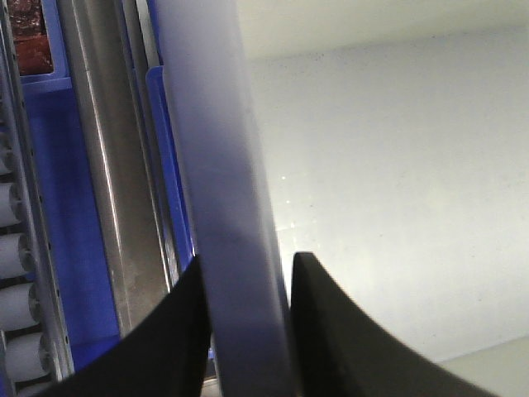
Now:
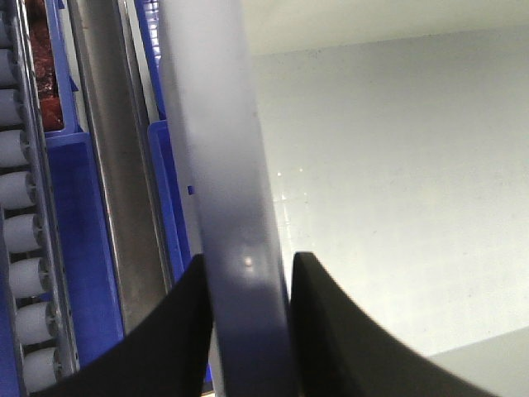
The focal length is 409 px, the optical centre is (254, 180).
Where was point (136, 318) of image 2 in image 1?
[133, 309]
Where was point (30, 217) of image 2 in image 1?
[7, 187]
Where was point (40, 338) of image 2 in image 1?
[23, 324]
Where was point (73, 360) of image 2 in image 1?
[63, 344]
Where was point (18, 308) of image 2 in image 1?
out of view
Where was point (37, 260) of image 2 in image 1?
[17, 236]
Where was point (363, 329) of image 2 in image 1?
on the gripper
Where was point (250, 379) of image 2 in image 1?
moved
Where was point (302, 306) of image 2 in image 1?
on the gripper
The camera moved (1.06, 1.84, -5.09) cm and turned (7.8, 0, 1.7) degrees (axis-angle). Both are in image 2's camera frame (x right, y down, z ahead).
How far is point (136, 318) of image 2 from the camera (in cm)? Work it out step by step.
Match in image 1: (133, 309)
Lens distortion: small
Corrected for the turn = (133, 309) rotated by (-7.8, 0, -1.7) degrees = (131, 377)
Shift in y = 377 − 318 = 59 px
Pixels from centre = 377 − 180 = 197 px
Depth = (focal length × move down − pixels from centre × move ahead) / shift = (409 × 1.84 − 197 × (-5.09)) / 59 = (752.56 − (-1002.73)) / 59 = 1755.29 / 59 = 29.8 cm
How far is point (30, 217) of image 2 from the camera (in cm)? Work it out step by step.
Match in image 1: (7, 187)
Lens distortion: small
Corrected for the turn = (7, 187) rotated by (-7.8, 0, -1.7) degrees = (5, 251)
Shift in y = 251 − 217 = 34 px
Pixels from centre = 251 − 180 = 71 px
Depth = (focal length × move down − pixels from centre × move ahead) / shift = (409 × 1.84 − 71 × (-5.09)) / 34 = (752.56 − (-361.39)) / 34 = 1113.95 / 34 = 32.8 cm
